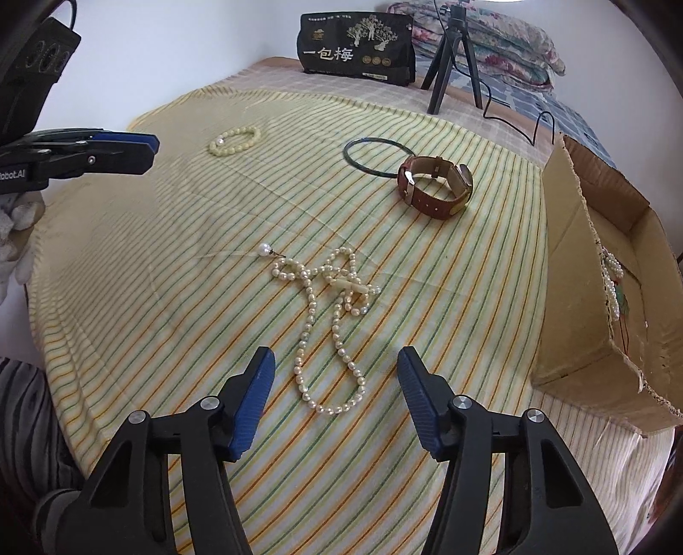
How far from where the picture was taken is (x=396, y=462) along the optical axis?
3.84 inches

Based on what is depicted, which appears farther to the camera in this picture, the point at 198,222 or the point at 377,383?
the point at 198,222

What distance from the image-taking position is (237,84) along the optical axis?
1.266ft

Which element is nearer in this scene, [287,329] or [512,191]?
[287,329]

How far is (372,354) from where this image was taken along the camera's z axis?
126 mm

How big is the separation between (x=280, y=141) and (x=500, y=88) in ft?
2.650

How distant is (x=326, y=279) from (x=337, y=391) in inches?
2.43

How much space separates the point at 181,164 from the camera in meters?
0.227

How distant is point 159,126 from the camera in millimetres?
303

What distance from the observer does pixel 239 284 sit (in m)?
0.149

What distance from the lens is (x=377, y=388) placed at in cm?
11.7

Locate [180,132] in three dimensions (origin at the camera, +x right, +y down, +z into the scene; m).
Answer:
(-0.217, -0.211, 0.275)

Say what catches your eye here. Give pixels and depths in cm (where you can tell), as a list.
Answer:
- pin [264, 248]: 15.9 cm
- pale yellow bead bracelet [235, 140]
- open cardboard box [572, 299]
- dark green bangle [346, 153]
- brown-strapped watch [435, 187]: 19.2 cm
- pearl necklace [324, 307]

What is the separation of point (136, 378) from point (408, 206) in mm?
215

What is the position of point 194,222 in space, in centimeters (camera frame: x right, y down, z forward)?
(-11.0, -4.8, 17.9)

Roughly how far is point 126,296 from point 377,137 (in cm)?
26.7

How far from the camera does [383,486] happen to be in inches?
3.60

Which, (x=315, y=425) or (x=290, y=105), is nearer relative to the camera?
(x=315, y=425)
